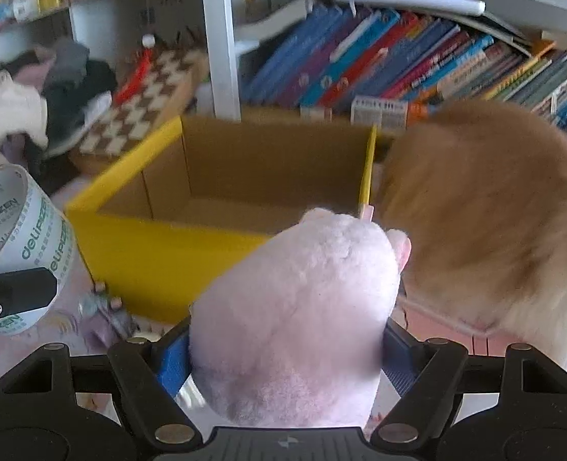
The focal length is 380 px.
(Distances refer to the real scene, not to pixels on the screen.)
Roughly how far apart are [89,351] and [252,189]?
27.0 cm

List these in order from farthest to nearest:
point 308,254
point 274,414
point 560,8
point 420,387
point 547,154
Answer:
point 560,8 → point 547,154 → point 308,254 → point 274,414 → point 420,387

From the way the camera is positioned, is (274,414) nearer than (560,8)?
Yes

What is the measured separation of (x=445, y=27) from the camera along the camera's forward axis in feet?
1.60

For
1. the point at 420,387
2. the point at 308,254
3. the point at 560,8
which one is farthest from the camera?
the point at 560,8

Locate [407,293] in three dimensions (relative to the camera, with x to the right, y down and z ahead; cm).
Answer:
(12.0, 6.1, 35.2)

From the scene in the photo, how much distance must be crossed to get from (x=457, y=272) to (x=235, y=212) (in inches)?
10.77

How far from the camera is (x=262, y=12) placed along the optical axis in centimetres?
69.4

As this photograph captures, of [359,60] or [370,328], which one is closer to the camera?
[370,328]

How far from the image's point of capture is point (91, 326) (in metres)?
0.29

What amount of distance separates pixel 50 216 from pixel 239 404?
125 millimetres

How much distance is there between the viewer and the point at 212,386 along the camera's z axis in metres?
0.11

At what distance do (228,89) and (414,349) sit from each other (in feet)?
1.89

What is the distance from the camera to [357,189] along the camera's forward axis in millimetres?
431

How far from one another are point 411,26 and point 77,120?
582 millimetres

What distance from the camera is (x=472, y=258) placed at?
0.32 m

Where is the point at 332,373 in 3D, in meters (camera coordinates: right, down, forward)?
(0.014, 0.042, 0.105)

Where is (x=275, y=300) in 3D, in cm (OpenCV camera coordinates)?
(-0.2, 2.1, 11.3)

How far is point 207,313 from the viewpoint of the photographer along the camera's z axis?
119 millimetres

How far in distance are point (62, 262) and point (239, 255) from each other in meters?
0.12

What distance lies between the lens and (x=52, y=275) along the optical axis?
0.15m

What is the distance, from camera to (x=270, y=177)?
0.45 meters
